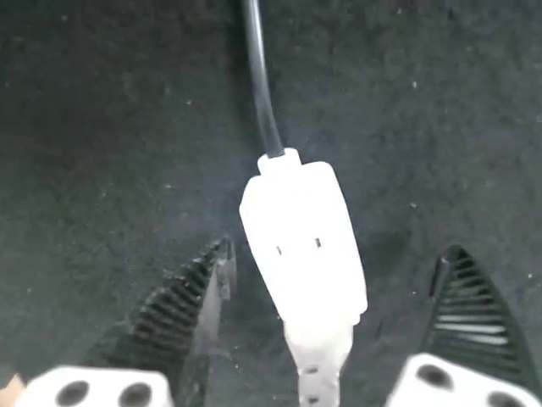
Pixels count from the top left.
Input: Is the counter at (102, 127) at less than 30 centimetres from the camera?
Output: Yes.
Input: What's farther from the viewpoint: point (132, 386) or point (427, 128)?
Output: Ranking point (132, 386) and point (427, 128) by depth, the farther comes out as point (427, 128).
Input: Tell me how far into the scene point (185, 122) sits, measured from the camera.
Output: The range from the camera to point (185, 122) is 11.4 centimetres.
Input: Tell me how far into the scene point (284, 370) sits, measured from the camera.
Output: From where the picture was taken, point (284, 370) is about 16.3 centimetres away.
